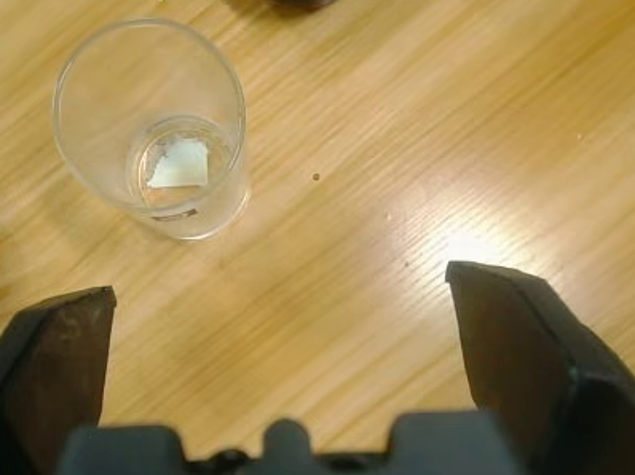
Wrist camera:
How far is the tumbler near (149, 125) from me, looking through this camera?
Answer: The camera is 26.0 cm from the tumbler near (149, 125).
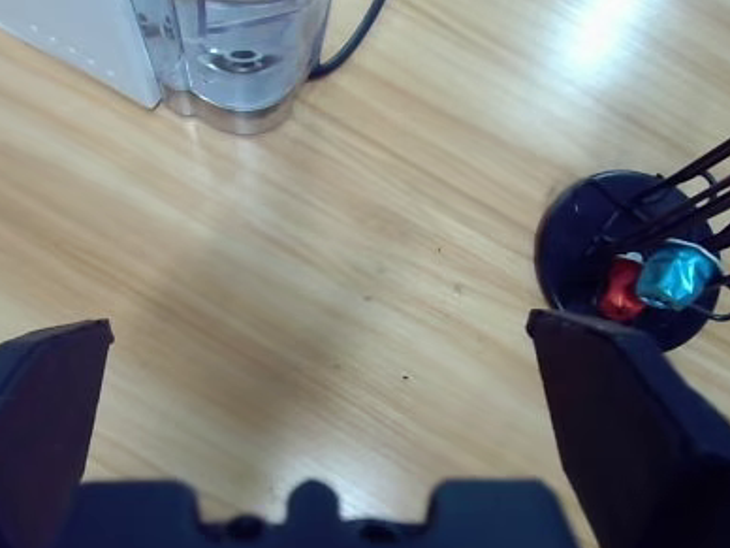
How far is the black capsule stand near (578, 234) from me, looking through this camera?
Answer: The camera is 33.9 cm from the black capsule stand near (578, 234).
